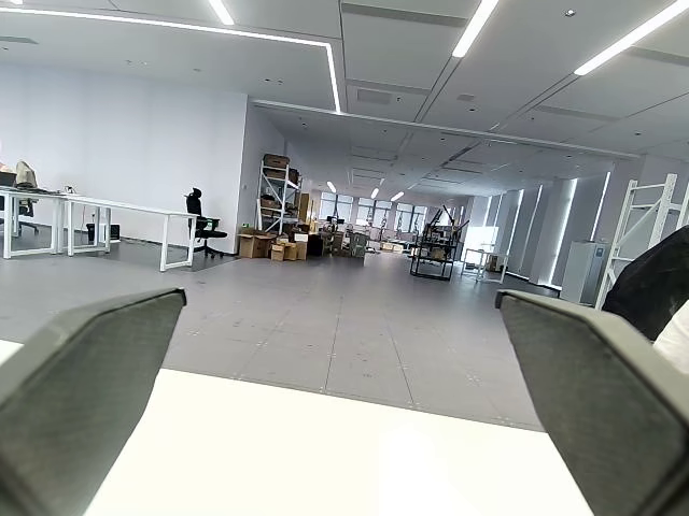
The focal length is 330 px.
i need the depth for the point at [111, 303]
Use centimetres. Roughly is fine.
7 cm
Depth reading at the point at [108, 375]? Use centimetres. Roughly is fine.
7 cm
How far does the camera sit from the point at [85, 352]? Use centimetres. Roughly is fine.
7 cm
